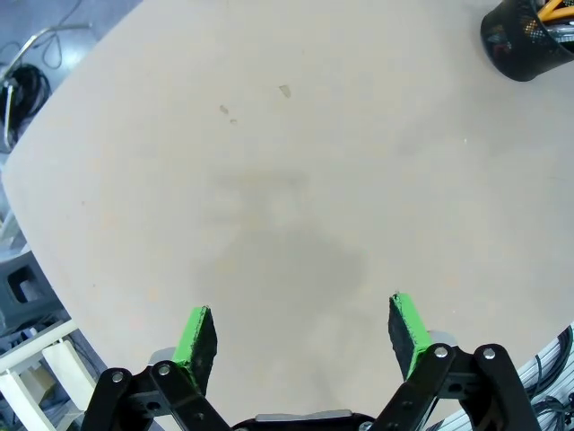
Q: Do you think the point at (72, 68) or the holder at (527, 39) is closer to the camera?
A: The holder at (527, 39).
